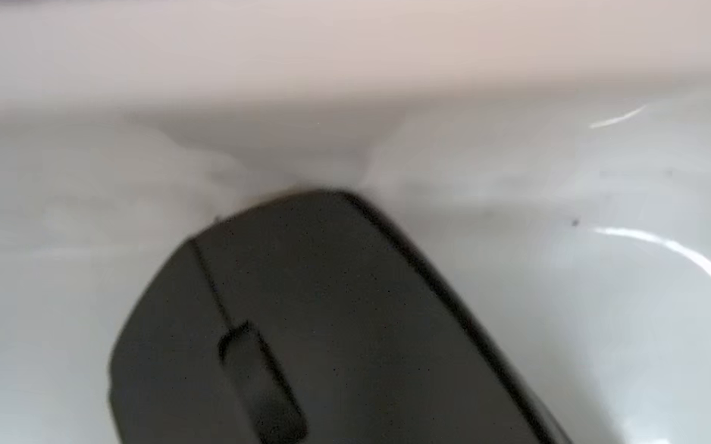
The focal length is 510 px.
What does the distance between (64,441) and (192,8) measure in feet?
0.255

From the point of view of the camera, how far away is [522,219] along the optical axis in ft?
0.290

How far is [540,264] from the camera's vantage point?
88 millimetres

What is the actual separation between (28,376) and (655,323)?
115 millimetres

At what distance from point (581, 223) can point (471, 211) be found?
2.0 centimetres

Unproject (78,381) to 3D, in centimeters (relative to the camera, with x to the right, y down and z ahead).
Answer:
(-5.0, 2.7, 10.1)

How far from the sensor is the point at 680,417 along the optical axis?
0.288ft

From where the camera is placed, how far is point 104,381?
100mm

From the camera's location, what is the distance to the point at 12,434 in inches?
4.07

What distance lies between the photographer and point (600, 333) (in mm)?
88

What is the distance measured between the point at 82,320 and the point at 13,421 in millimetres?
23

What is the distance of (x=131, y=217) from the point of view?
9.7 cm

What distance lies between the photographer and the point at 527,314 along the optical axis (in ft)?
0.290

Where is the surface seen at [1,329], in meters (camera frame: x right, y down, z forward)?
(-0.063, 0.018, 0.102)

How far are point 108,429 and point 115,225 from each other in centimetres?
3.6

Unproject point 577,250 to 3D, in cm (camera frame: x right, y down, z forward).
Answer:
(4.0, 0.5, 8.8)

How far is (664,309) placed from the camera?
86 mm

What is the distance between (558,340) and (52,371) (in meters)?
0.093
